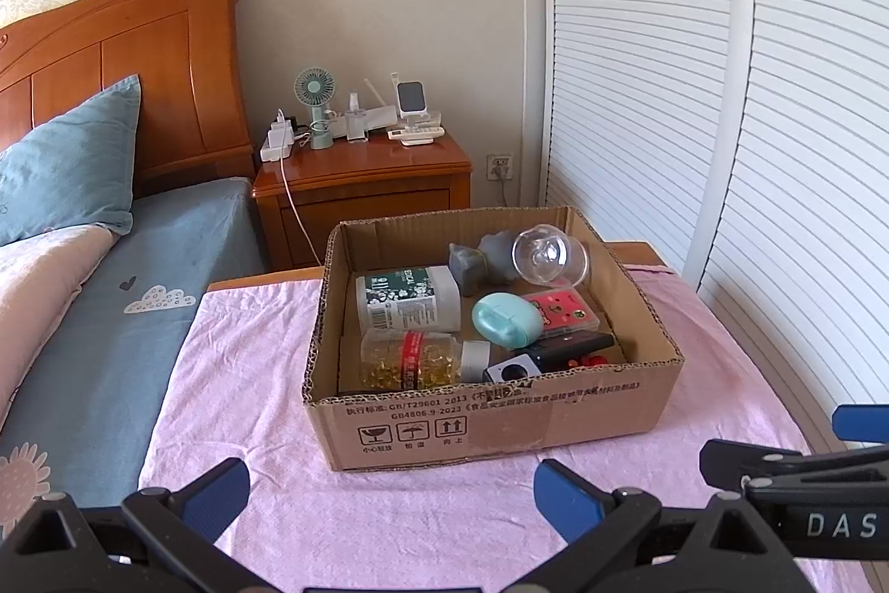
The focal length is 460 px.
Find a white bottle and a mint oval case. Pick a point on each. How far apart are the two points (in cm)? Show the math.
White bottle: at (407, 305), depth ~ 35.6 cm
Mint oval case: at (505, 320), depth ~ 34.2 cm
Gap across the image ~ 7.5 cm
Depth gap = 35.6 - 34.2 = 1.4 cm
Total distance = sqrt(gap across the image**2 + depth gap**2) = sqrt(7.5**2 + 1.4**2) = 7.6 cm
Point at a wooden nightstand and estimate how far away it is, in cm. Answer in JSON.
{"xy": [360, 182], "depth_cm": 91.5}
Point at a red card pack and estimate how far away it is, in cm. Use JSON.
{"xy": [563, 310], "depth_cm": 37.6}
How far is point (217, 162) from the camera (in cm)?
99.6
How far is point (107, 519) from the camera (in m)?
0.079
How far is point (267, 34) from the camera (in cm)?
96.0
